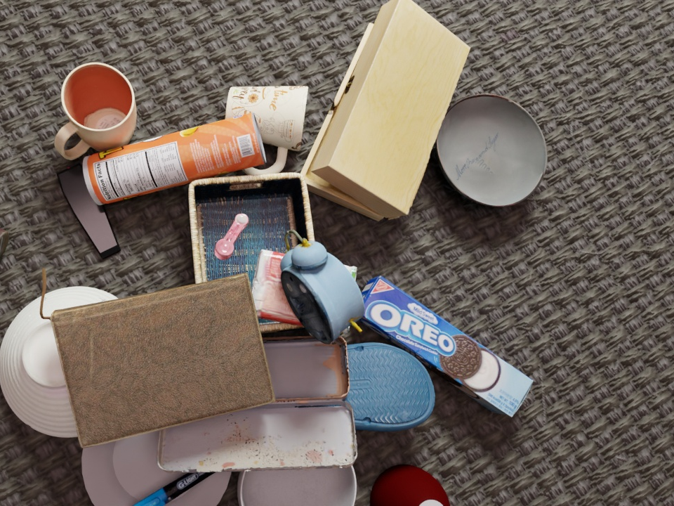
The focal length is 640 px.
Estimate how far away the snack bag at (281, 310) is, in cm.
72.5
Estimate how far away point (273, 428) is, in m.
0.69
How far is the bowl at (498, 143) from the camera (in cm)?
84.5
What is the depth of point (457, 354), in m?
0.76
